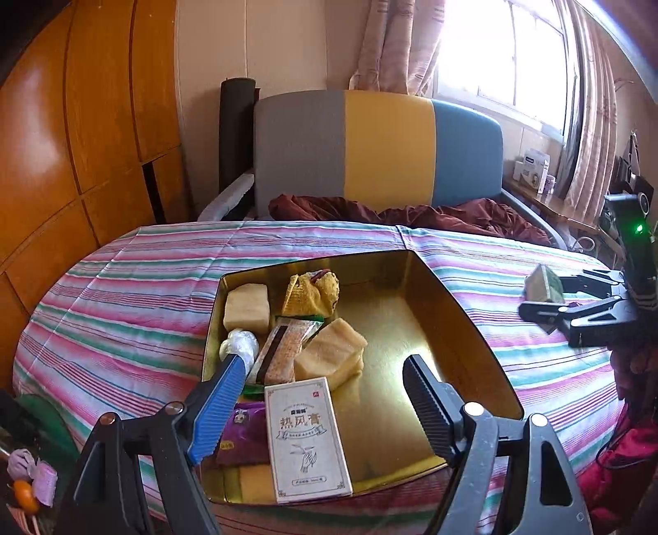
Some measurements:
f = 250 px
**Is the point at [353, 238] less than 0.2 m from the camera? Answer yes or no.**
No.

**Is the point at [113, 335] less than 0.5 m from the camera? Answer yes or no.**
Yes.

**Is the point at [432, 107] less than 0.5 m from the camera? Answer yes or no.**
No.

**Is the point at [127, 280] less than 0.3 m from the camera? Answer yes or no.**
No.

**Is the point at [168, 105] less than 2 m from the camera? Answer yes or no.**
Yes.

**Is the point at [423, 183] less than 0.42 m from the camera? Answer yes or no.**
No.

